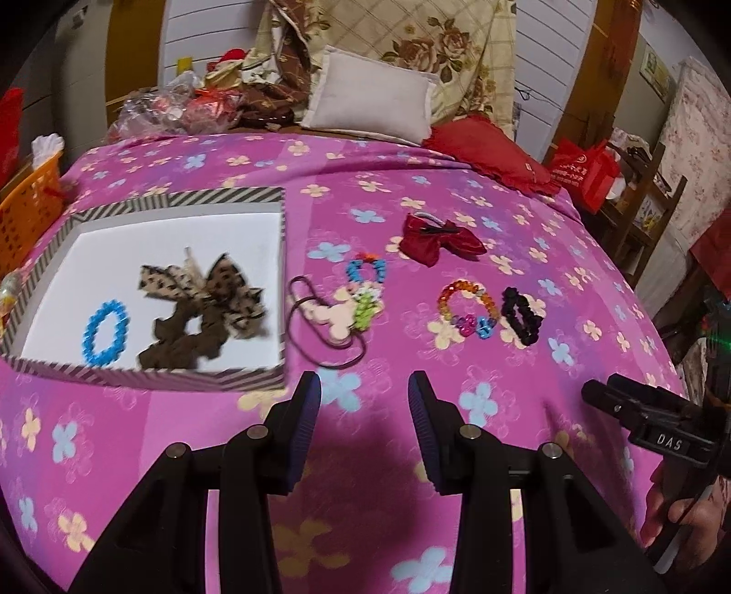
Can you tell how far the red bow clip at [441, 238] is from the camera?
About 32.3 centimetres.
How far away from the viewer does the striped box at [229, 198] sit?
The depth is 28.2 centimetres.
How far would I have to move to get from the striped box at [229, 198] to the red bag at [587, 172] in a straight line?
roughly 127.7 centimetres
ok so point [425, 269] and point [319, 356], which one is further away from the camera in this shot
point [425, 269]
